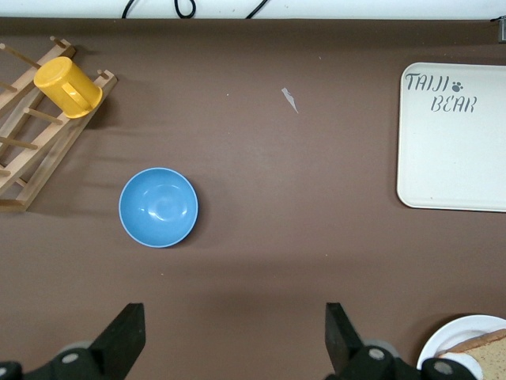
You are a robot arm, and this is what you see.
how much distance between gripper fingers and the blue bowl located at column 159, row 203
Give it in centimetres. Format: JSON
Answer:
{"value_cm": 42.4}
